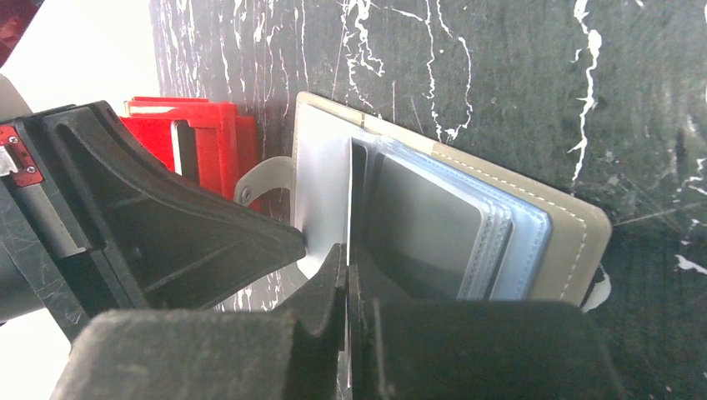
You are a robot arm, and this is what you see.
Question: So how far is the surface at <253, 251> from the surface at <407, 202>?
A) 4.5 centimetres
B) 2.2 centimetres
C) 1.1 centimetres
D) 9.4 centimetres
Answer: D)

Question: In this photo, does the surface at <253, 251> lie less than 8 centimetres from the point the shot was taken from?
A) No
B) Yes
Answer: A)

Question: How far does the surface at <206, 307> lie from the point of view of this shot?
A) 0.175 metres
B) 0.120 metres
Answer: A)

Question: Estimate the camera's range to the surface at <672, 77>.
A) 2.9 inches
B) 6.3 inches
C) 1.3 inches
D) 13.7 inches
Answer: A)

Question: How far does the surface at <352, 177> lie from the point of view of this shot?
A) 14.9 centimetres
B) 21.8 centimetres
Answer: A)

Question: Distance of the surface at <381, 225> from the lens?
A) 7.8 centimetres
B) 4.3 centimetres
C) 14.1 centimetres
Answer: C)

